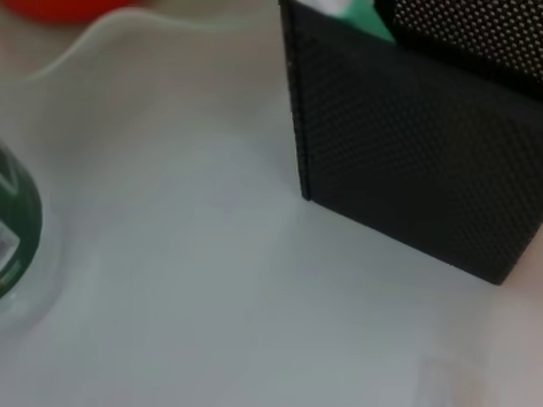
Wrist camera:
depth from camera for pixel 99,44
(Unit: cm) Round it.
30 cm.

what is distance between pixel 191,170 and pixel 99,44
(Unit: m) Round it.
0.06 m.

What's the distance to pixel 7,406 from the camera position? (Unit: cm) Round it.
25 cm.

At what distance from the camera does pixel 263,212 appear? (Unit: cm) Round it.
27 cm.

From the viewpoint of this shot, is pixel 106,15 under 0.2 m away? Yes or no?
No.

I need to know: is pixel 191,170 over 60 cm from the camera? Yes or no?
No.

